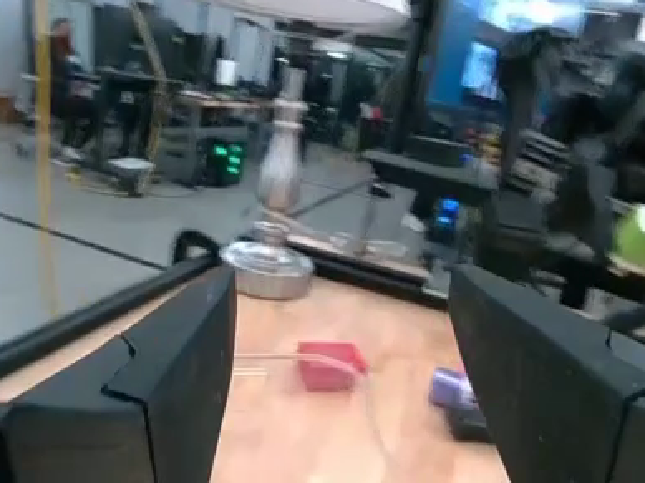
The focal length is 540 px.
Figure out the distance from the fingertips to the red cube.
My estimate: 413 mm.
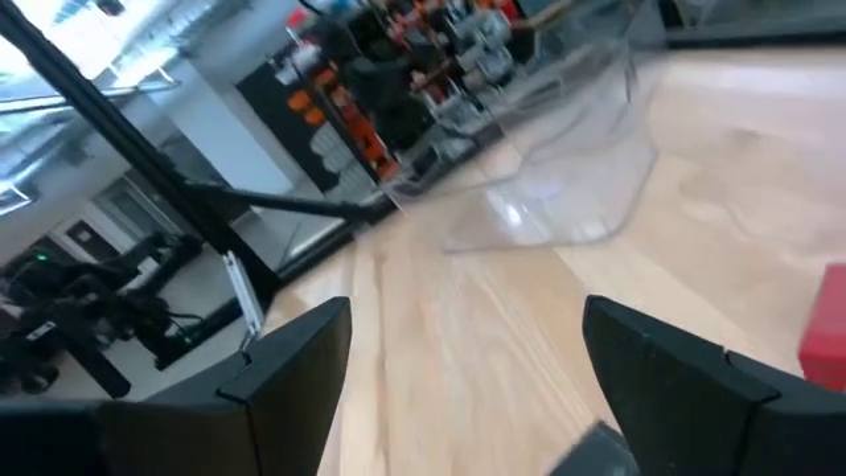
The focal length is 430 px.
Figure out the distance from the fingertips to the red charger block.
My estimate: 172 mm.
